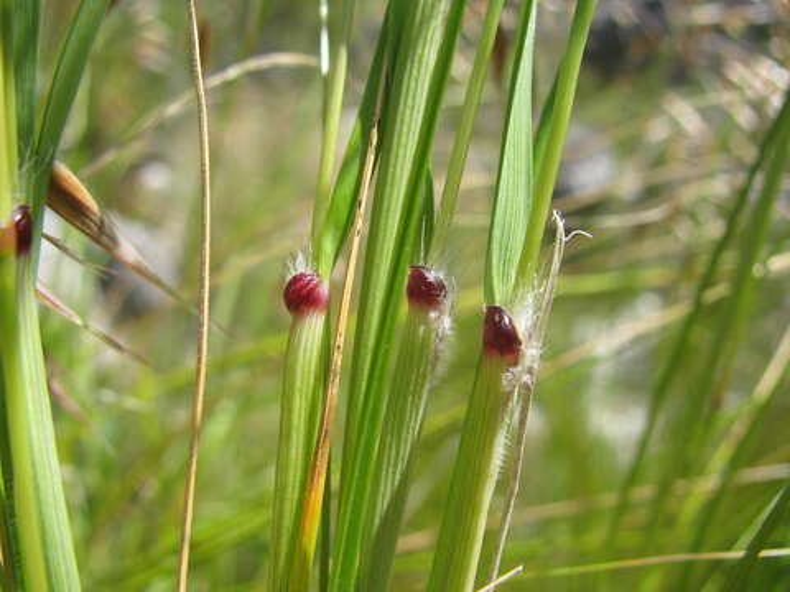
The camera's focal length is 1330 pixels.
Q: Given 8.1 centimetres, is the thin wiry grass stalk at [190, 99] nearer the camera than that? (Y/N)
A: N.
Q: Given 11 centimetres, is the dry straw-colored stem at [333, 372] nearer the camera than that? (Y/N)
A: Y.
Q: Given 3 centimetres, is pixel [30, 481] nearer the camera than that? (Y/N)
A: N.
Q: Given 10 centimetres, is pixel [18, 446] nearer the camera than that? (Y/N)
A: Y.
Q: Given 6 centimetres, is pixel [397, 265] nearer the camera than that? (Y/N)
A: N.
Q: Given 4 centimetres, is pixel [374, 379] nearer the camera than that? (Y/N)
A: N.
